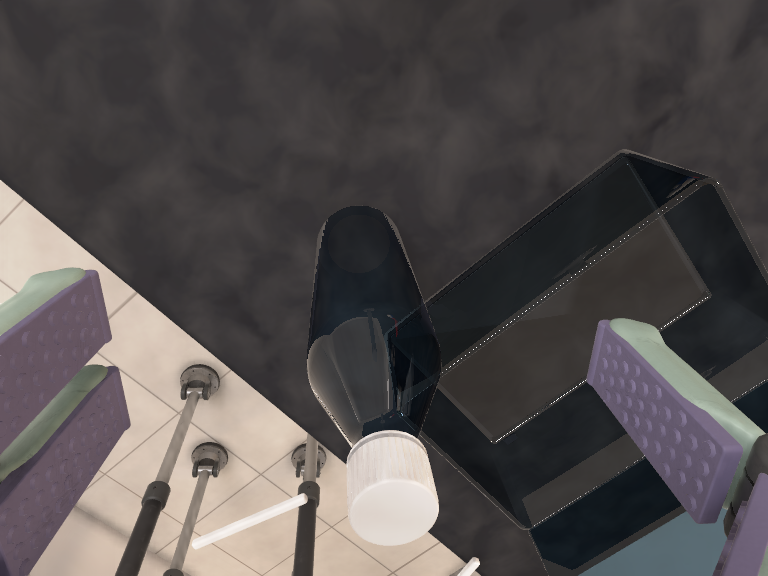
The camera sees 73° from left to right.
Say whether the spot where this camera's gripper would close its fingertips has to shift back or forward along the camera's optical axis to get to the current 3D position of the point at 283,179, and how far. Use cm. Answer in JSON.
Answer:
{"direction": "forward", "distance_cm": 27.4}

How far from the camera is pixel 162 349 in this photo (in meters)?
1.296

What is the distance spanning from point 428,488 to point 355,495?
0.082ft

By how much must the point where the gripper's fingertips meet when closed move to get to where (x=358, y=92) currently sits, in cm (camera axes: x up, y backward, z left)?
(16.1, -25.3, 1.3)

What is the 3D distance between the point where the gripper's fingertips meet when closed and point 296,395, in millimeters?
377

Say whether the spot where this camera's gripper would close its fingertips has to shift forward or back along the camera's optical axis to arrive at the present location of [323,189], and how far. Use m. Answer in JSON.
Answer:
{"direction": "forward", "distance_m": 0.280}

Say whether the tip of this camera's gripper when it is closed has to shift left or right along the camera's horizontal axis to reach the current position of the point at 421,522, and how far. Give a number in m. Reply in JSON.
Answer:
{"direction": "right", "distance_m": 0.019}

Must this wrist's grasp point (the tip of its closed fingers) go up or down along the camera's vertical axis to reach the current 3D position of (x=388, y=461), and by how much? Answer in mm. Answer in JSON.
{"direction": "down", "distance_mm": 45}

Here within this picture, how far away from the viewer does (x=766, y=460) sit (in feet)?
0.276

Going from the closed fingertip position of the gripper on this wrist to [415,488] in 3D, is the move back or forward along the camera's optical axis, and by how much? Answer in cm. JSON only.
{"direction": "forward", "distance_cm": 4.4}

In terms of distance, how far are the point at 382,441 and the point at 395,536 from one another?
0.033 m

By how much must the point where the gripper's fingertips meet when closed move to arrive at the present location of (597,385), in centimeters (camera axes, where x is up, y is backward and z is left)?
(-0.9, 0.0, -6.1)

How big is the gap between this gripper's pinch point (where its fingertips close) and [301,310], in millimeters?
329

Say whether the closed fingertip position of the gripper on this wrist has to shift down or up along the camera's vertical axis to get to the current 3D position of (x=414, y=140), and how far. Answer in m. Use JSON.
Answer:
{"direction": "up", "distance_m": 0.131}

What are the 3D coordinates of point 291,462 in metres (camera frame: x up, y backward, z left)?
(-0.499, -1.481, 0.265)

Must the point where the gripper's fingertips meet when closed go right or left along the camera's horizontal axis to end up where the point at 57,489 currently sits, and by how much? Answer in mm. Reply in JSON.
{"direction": "left", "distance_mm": 59}

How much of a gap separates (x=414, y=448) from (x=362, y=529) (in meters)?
0.033

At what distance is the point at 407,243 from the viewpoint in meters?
0.437

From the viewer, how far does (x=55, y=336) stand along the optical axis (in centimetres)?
10.3

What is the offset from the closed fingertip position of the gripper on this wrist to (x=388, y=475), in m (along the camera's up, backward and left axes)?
(-0.048, -0.044, -0.008)
